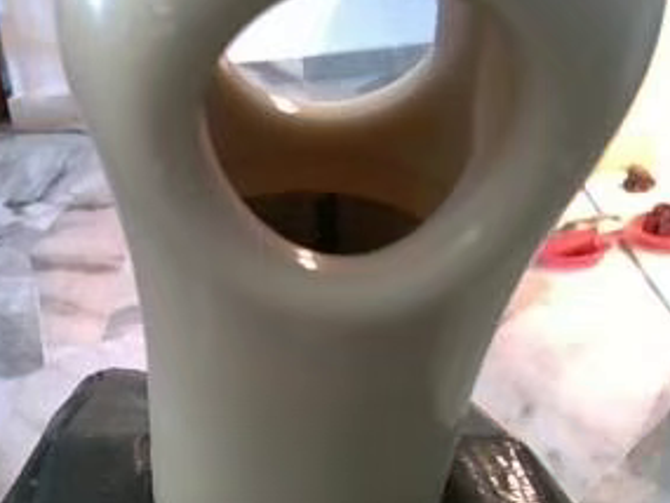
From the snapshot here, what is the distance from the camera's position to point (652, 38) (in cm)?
6.7

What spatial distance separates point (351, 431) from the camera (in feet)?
0.188

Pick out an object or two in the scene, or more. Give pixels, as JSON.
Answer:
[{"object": "broom handle", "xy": [353, 287]}]

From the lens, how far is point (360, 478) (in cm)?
5.9

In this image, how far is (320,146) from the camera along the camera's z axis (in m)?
0.066

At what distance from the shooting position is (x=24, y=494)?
9.1cm

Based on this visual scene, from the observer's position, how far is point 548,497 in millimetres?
75

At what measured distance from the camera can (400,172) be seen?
6.5cm
